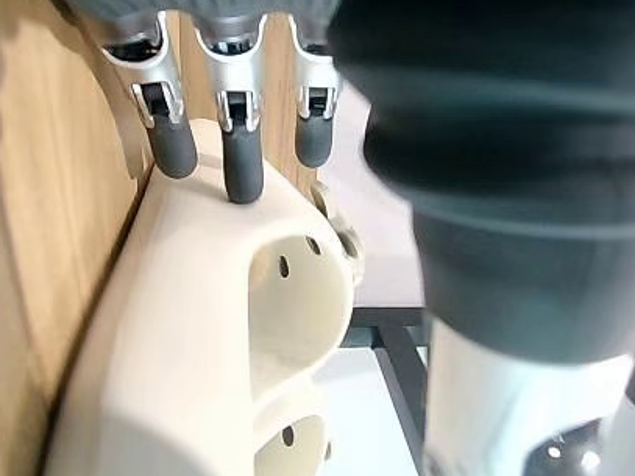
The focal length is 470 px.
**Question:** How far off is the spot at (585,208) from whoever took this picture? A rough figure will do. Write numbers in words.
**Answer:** five centimetres

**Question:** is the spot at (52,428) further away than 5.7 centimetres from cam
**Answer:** yes

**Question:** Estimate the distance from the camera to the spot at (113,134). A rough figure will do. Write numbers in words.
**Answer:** eleven centimetres

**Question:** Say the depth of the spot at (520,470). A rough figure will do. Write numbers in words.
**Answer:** seven centimetres

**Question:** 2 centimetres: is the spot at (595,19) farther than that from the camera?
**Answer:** yes

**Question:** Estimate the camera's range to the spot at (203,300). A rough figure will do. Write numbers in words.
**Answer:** ten centimetres

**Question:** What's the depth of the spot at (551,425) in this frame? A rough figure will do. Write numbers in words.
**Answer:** seven centimetres

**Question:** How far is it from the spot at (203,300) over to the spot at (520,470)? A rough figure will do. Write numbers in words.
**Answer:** seven centimetres

